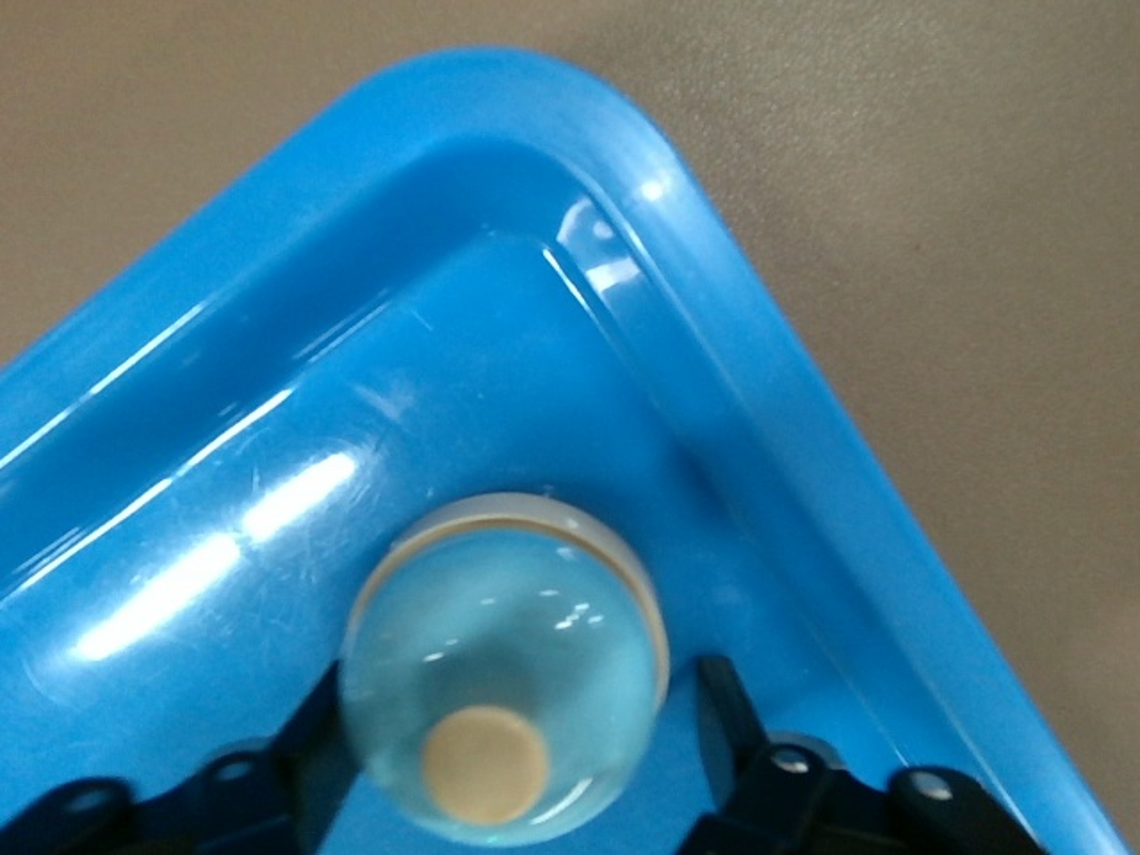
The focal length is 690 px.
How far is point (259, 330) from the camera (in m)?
0.119
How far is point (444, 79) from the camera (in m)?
0.100
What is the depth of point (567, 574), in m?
0.120
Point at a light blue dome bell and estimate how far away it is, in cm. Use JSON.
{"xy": [504, 667], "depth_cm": 11.1}
